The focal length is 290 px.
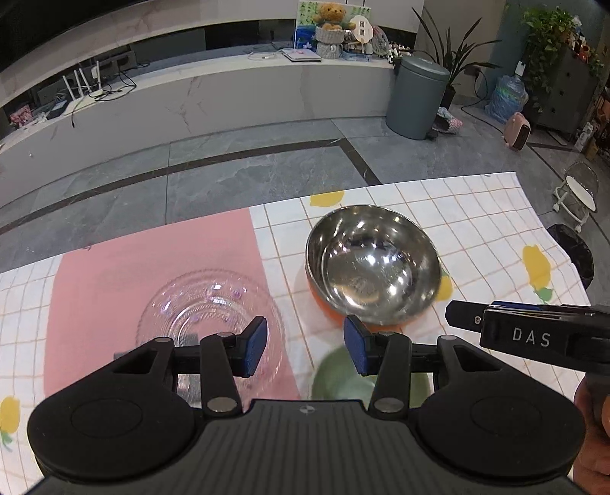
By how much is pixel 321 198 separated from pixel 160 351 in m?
0.33

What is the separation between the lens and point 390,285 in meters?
0.27

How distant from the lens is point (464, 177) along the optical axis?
0.45 meters

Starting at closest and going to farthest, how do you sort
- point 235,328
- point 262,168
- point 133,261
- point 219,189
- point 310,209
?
point 235,328 → point 133,261 → point 310,209 → point 219,189 → point 262,168

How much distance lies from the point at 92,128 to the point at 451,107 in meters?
2.24

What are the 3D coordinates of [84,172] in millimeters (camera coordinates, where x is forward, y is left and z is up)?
(1026, 1073, 396)

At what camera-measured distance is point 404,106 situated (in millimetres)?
1209

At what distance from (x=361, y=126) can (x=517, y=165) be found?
1049mm

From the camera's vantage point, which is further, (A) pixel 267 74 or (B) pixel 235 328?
(A) pixel 267 74

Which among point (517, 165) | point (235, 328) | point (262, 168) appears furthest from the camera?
point (517, 165)

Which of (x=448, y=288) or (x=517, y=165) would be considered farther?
(x=517, y=165)

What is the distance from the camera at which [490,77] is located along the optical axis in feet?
5.15

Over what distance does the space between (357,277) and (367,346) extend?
0.568 ft

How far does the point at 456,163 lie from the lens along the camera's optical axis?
4.044ft

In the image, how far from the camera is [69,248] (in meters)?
0.78

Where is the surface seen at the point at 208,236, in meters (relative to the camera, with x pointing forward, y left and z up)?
(0.341, 0.122, 0.023)

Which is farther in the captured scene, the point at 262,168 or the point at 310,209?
the point at 262,168

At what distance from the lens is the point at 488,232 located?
0.38 metres

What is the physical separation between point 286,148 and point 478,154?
109.1cm

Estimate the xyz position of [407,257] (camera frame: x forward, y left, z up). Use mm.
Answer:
(273, -102, -4)

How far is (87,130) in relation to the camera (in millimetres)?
906

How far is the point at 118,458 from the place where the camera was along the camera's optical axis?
35mm

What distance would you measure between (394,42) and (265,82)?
0.85m
